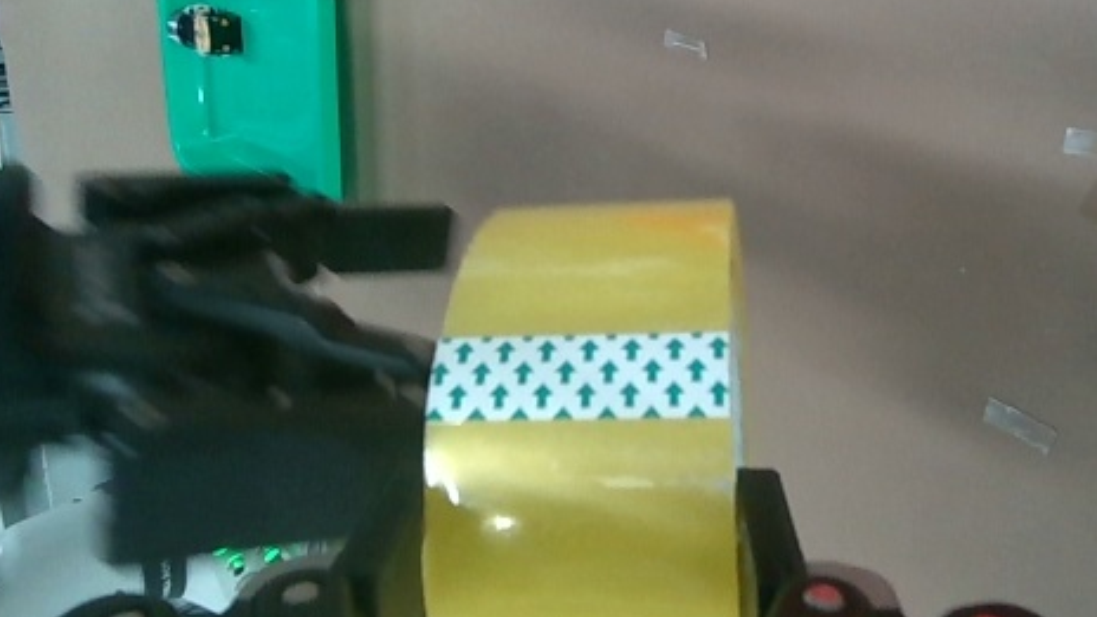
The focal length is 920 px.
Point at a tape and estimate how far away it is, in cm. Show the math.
Location: (587, 611)
Edges: (427, 478), (735, 474)
Span in pixels = √((735 - 427)² + (478 - 474)²) = 308 px
True span ≈ 5.0 cm
Depth = focal length × true span / span in pixels = 920 × 5.0 / 308 = 14.9 cm
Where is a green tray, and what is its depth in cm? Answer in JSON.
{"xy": [256, 109], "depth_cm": 78.8}
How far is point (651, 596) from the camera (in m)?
0.144
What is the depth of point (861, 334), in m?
0.447
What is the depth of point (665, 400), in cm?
14.7
